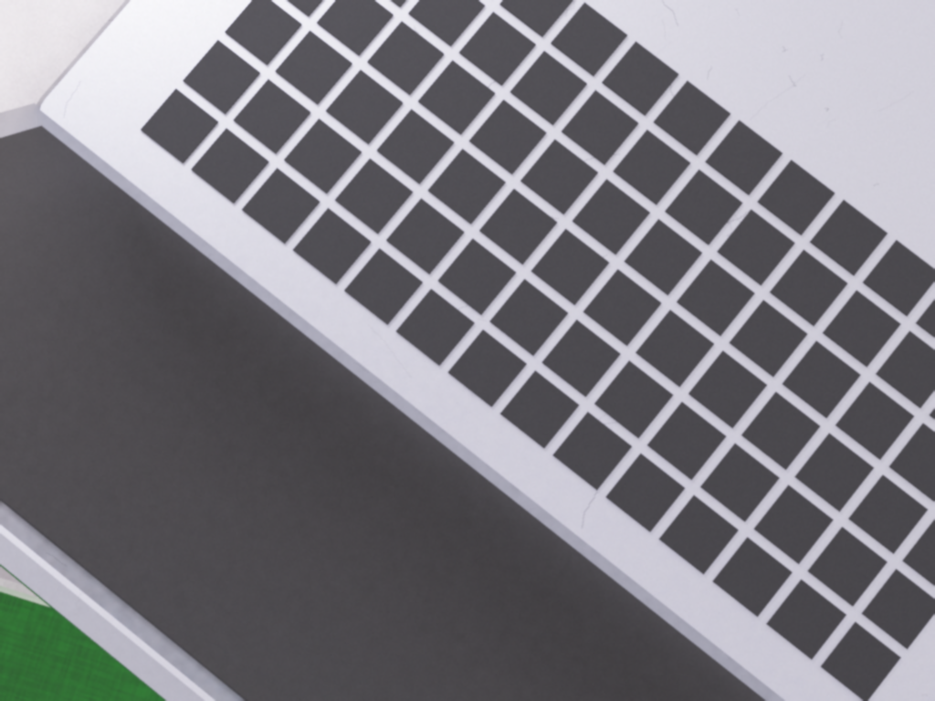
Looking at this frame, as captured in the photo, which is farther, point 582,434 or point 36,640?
point 36,640

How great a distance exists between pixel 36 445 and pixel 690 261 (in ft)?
0.75

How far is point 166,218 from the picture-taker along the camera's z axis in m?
0.77

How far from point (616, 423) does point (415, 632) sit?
0.13 meters

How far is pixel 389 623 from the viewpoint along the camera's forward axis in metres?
0.65

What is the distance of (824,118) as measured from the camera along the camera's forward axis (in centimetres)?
78.1

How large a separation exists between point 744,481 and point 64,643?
0.83 meters

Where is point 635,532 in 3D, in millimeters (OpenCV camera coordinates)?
(47, 51, 756)

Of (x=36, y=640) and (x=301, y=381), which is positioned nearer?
(x=301, y=381)

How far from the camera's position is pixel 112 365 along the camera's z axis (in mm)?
674

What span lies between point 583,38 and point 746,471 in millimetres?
135

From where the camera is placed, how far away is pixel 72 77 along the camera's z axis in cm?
78.1

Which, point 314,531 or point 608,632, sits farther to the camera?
point 608,632

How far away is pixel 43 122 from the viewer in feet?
2.54

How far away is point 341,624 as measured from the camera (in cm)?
63.5

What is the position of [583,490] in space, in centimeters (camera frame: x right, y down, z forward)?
(3.3, 3.9, 75.8)

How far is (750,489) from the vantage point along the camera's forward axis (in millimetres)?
757
